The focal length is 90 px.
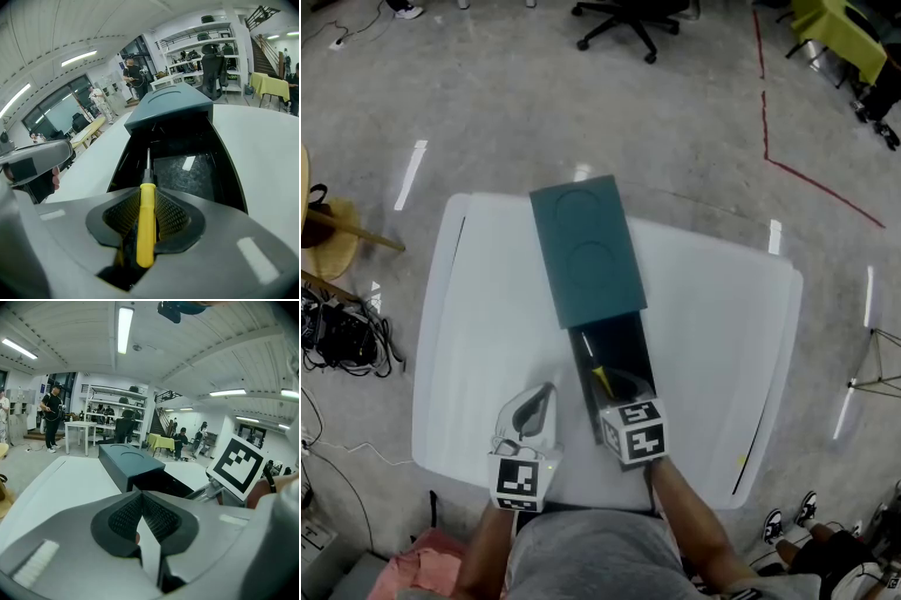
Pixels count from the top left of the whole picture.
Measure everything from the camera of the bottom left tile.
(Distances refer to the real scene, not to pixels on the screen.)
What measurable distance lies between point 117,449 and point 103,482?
5.63 inches

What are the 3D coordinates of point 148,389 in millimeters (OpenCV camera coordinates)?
(0, -2342, 3006)

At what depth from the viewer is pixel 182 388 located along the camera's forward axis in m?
3.307

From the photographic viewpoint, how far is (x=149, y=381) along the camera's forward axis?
2876 mm

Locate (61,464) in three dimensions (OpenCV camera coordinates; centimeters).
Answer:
(-33.2, 5.5, 23.9)

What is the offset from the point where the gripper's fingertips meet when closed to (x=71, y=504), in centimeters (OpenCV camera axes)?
(-17.3, 7.4, 2.7)

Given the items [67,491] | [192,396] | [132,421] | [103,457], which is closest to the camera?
[67,491]

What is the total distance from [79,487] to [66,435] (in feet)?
6.947

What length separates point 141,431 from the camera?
10.691 ft

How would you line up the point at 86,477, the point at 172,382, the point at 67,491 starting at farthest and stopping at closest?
the point at 172,382
the point at 86,477
the point at 67,491

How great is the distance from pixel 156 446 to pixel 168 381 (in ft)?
9.221

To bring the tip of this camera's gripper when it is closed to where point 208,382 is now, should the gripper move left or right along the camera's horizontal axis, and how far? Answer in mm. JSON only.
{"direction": "right", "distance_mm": 2048}

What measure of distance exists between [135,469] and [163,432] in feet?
19.880

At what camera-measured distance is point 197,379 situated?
231.4cm

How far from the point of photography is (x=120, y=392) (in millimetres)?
2362

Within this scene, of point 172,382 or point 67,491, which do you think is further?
point 172,382

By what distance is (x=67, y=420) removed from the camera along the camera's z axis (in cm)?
446.9

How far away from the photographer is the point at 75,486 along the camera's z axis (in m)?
0.187

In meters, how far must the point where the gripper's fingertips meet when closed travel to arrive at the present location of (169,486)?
0.180

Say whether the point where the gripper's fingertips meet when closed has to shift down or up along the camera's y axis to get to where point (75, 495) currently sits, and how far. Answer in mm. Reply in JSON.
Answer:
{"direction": "down", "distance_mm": 64}

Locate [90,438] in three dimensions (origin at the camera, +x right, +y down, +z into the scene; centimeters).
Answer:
(-196.4, -40.1, 257.6)

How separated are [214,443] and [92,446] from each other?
534.5 centimetres

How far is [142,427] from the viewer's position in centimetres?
320.1

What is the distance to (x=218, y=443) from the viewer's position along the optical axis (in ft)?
12.758

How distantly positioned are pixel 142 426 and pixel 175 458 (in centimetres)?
163.8

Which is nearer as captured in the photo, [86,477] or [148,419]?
[86,477]

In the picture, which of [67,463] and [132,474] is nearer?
[132,474]
